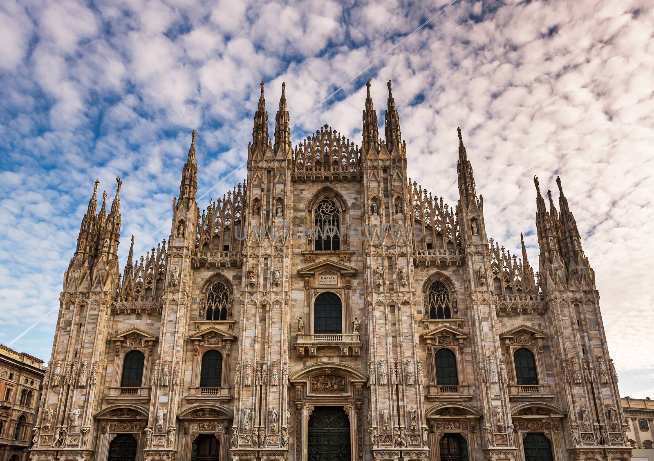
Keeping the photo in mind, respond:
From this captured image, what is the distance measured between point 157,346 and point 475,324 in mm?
18218

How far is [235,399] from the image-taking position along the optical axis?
29297 mm

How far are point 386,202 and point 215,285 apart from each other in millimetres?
11773

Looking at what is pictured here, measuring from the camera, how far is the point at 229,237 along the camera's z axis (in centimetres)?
3481

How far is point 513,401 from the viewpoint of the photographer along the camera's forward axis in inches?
1184

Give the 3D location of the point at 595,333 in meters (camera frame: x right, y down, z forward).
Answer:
(15.10, 5.78, 30.73)

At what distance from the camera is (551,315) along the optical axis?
31.5m

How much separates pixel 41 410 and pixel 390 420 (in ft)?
61.4

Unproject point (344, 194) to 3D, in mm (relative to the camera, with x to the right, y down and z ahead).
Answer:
(1145, -2357, 36000)

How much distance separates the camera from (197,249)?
1339 inches

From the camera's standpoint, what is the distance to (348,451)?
2942 centimetres

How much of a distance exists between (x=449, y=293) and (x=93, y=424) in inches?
843

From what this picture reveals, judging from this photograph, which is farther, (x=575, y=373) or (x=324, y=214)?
(x=324, y=214)

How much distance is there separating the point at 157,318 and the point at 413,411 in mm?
15587

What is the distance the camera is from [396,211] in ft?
112

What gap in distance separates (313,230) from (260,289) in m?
5.58

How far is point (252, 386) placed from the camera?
29.5 m

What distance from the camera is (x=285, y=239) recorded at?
33.2 metres

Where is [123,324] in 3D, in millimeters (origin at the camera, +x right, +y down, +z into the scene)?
(-12027, 5548, 32312)

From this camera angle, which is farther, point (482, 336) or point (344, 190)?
point (344, 190)
